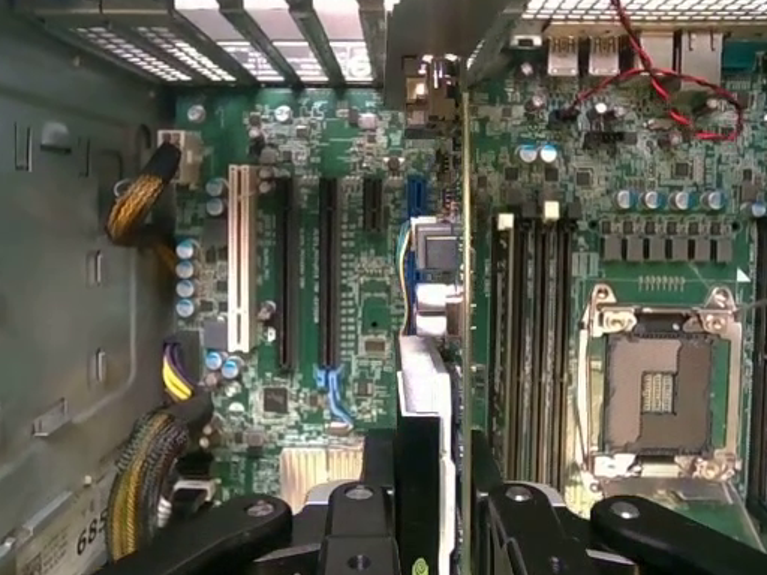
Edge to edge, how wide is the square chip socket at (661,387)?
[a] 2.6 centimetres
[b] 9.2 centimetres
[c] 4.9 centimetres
c
